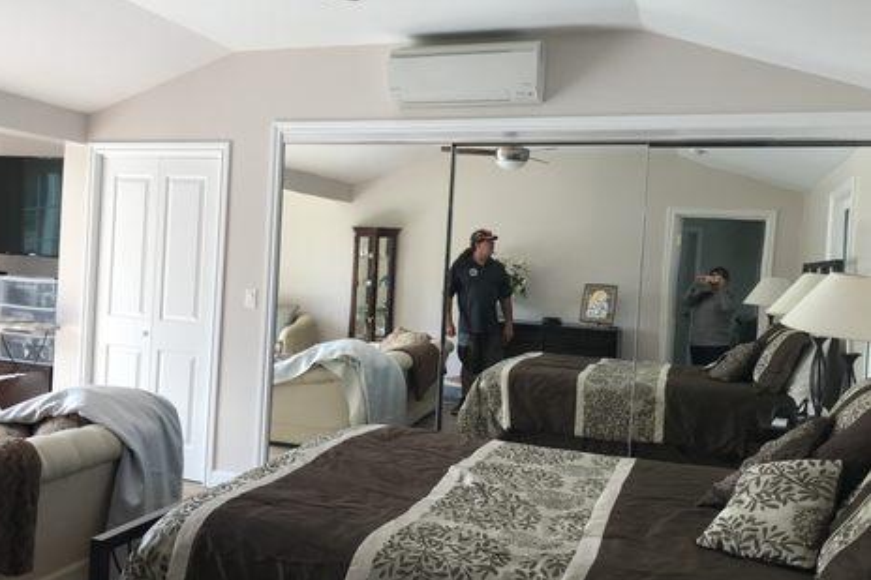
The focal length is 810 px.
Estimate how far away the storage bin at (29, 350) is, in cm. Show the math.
Endpoints: (0, 346), (54, 350)
True size ≈ 40.4 cm
Size in the image = √((54 − 0)² + (350 − 346)²) = 54 px
Distance = focal length × true size / size in the image = 810 × 40.4 / 54 = 606.0 cm
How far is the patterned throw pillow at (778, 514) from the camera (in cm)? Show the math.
Endpoints: (697, 537), (824, 537)
True size ≈ 31.8 cm
Size in the image = 824 − 697 = 127 px
Distance = focal length × true size / size in the image = 810 × 31.8 / 127 = 202.8 cm
